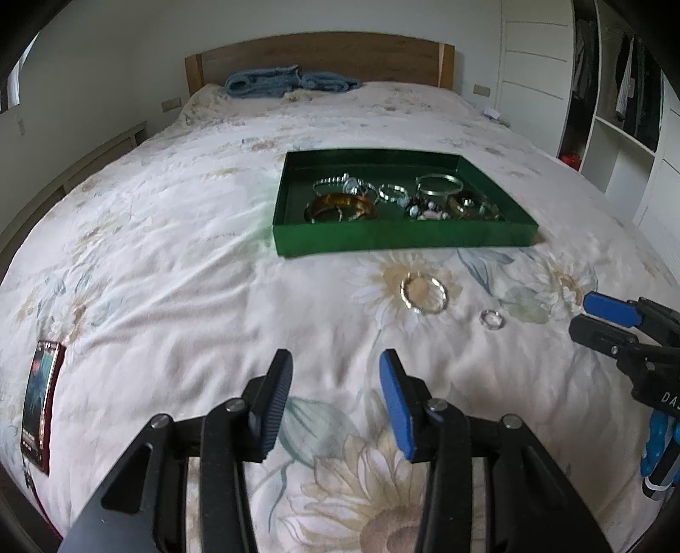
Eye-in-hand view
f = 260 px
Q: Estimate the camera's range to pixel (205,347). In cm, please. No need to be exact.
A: Seen from the camera, pixel (205,347) lies at a depth of 17 centimeters.
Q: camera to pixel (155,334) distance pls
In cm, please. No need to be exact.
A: From the lens, pixel (155,334) is about 18 centimeters away.
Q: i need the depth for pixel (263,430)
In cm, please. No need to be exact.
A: The z-distance from the camera to pixel (263,430) is 7 centimeters.
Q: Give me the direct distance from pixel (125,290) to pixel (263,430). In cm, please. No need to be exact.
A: The real-world distance between pixel (125,290) and pixel (263,430) is approximately 26 centimeters.
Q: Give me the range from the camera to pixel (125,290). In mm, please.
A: Seen from the camera, pixel (125,290) lies at a depth of 214 millimeters.
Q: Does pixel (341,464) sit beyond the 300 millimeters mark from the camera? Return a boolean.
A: false
